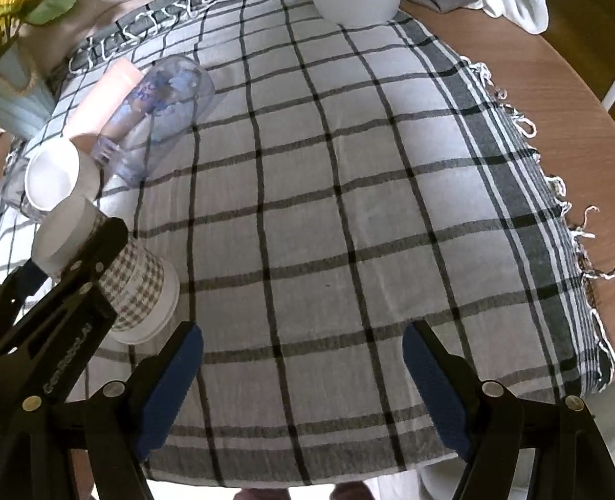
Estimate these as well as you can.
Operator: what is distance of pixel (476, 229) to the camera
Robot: 197 millimetres
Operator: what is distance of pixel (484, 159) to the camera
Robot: 214 millimetres
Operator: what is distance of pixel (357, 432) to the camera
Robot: 165 millimetres
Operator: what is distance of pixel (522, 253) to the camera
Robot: 184 millimetres
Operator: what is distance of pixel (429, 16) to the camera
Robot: 303 millimetres
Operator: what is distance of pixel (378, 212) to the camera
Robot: 213 millimetres
